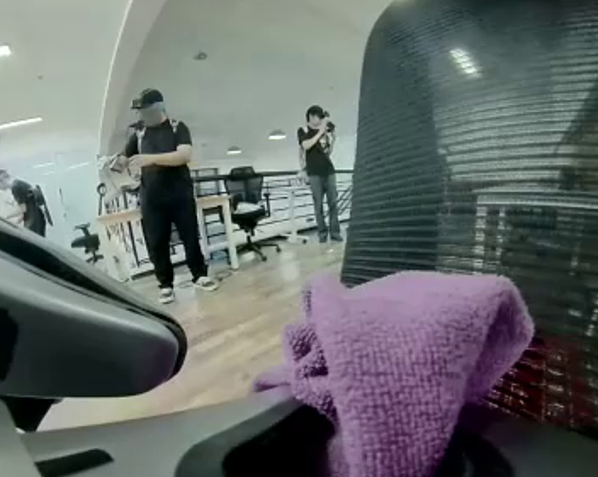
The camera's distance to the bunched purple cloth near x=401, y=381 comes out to 5.5cm.
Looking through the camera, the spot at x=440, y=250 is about 8.8cm away.
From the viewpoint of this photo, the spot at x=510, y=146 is 7.3cm away.
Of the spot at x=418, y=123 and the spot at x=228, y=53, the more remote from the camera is the spot at x=228, y=53.
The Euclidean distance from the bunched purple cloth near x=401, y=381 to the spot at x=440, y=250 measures 5.5cm.
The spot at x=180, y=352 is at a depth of 8.5cm.
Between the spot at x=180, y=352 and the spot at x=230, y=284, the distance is 232.8cm.
